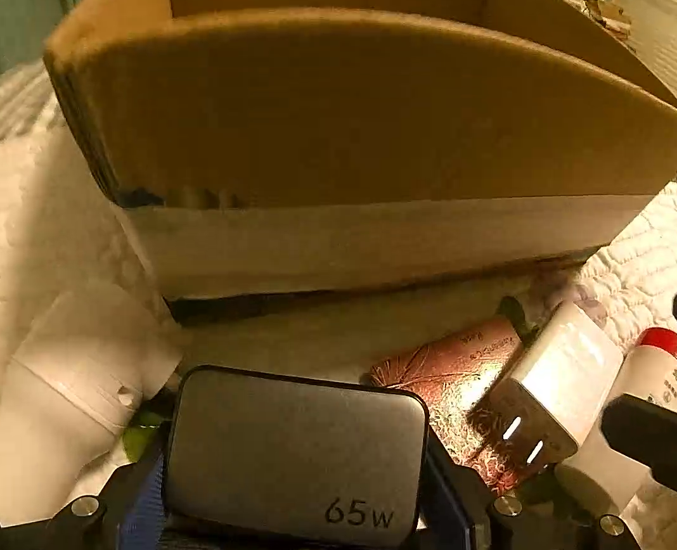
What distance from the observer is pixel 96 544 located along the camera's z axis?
0.052 meters

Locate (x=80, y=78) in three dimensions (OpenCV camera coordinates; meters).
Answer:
(-0.039, -0.033, 0.046)

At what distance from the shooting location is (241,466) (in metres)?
0.085

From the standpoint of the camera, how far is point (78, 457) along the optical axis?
0.084m

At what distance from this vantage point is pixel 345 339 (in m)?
0.148

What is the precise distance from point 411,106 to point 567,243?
4.46 inches

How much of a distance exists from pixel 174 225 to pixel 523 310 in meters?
0.152

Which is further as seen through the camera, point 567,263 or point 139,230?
point 567,263

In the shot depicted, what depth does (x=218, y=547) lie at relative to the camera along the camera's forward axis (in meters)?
0.082

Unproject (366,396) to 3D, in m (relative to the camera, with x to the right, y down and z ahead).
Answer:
(0.007, 0.031, 0.097)

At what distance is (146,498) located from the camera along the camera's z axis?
71mm

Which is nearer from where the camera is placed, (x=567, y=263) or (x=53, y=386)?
(x=53, y=386)

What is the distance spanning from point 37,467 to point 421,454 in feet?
0.348

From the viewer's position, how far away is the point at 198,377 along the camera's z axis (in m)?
0.095

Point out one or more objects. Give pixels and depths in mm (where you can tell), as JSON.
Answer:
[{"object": "red cap", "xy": [669, 347]}, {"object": "white plug adapter", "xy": [556, 390], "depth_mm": 118}, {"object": "red patterned packet", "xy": [448, 390], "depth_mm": 137}, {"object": "open cardboard box", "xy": [373, 104], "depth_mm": 68}]

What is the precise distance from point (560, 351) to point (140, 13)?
0.195 m

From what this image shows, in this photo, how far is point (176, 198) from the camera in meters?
0.076
